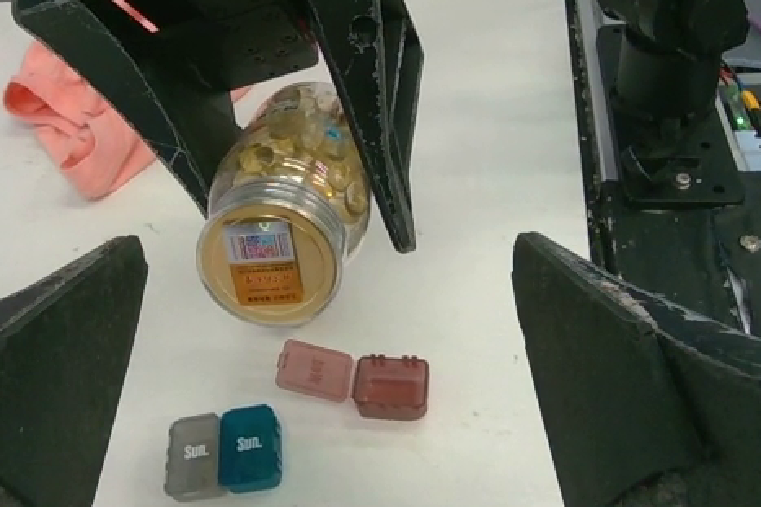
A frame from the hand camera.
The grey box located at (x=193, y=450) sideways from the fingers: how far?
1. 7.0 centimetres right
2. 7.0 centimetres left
2
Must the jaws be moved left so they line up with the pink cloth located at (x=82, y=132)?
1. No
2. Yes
2
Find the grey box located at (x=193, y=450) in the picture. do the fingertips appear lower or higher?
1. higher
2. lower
1
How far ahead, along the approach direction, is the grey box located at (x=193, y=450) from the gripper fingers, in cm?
1.4 centimetres
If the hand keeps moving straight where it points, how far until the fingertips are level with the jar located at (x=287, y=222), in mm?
12 millimetres
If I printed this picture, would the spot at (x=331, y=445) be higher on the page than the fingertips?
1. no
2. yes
1
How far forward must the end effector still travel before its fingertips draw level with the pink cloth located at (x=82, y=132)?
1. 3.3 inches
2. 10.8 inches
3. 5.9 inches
2
